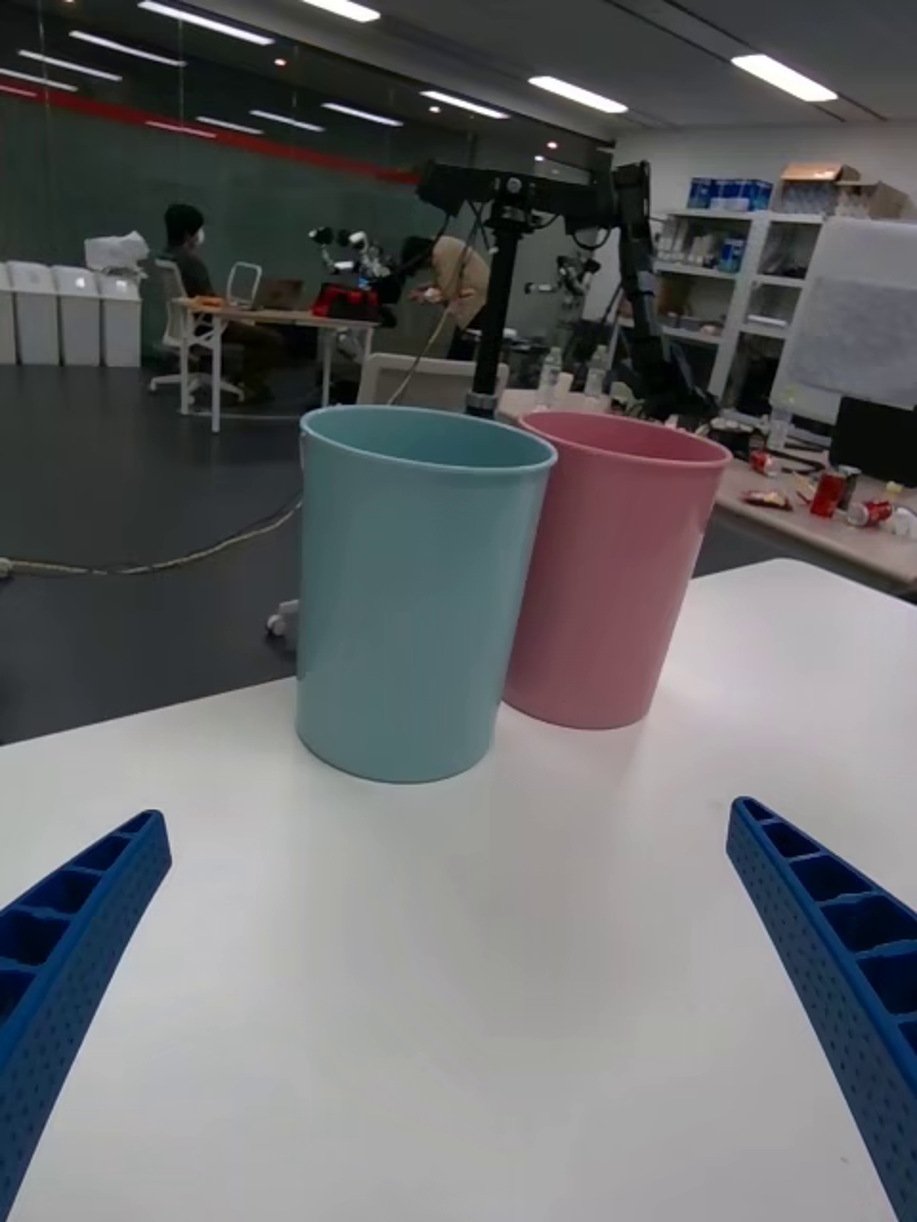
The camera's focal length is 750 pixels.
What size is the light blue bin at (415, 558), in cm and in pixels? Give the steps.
True span ~ 26.5 cm
Edges: (422, 780), (429, 412)
Span in the image = sqrt((429 - 422)**2 + (780 - 412)**2) = 368 px
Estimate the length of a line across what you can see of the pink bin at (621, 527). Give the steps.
True span ~ 26.2 cm
Edges: (607, 728), (628, 421)
Span in the image = sqrt((628 - 607)**2 + (728 - 421)**2) = 308 px
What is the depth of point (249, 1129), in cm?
29.8
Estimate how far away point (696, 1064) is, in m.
0.350
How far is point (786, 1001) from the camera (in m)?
0.390
